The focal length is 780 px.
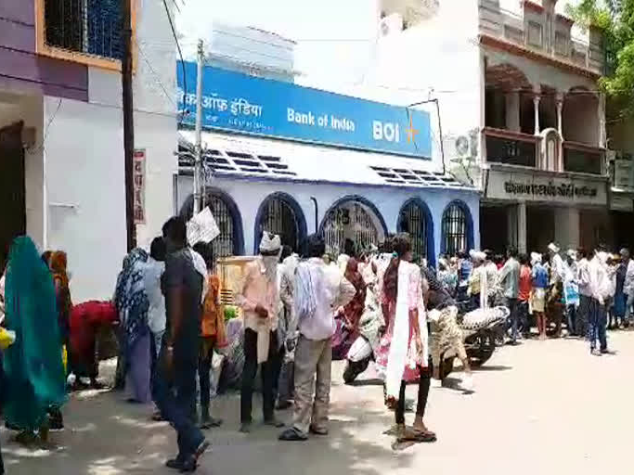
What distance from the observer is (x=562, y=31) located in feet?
68.7

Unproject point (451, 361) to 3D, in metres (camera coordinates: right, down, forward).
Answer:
(1.53, 1.41, 8.91)

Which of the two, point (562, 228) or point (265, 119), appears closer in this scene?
point (265, 119)

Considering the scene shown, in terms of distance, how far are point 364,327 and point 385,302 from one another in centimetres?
269

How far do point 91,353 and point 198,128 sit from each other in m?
4.39

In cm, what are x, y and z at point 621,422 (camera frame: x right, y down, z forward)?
(267, 162, 686)

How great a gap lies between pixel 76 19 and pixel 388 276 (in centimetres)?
650

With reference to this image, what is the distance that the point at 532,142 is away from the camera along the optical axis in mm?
19863

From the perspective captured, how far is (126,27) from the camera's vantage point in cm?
923

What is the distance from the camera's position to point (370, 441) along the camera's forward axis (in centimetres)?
622

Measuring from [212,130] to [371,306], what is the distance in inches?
218

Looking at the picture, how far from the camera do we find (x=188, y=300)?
520 cm

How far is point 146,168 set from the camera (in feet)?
36.8

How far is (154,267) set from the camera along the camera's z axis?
6808mm

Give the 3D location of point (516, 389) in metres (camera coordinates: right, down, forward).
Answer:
(2.19, 1.66, 8.58)

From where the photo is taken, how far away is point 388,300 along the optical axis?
6.02 metres

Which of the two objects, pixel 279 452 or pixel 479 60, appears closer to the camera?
pixel 279 452

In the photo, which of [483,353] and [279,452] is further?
[483,353]

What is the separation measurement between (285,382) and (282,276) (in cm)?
141

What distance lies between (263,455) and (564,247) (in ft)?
57.2

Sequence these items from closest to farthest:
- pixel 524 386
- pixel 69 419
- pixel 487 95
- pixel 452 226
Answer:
1. pixel 69 419
2. pixel 524 386
3. pixel 452 226
4. pixel 487 95

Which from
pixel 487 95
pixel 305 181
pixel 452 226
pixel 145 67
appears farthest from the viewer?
pixel 487 95

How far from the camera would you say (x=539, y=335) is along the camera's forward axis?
13.8 metres
